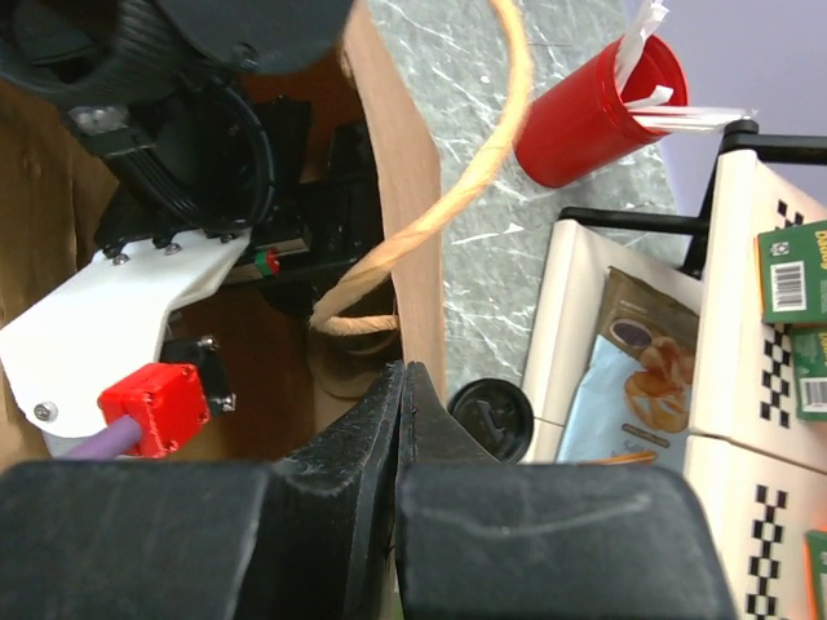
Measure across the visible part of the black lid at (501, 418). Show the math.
True span ≈ 8.7 cm
Edges: (468, 385), (528, 445)
Span in the image = √((528 - 468)² + (445 - 385)²) = 85 px
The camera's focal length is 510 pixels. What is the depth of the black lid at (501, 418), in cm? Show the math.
Depth = focal length × true span / span in the image = 510 × 8.7 / 85 = 52.2 cm
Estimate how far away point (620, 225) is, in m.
0.58
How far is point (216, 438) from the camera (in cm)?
26.5
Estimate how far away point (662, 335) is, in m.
0.56
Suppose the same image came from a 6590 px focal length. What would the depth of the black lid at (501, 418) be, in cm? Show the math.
Depth = focal length × true span / span in the image = 6590 × 8.7 / 85 = 674.5 cm
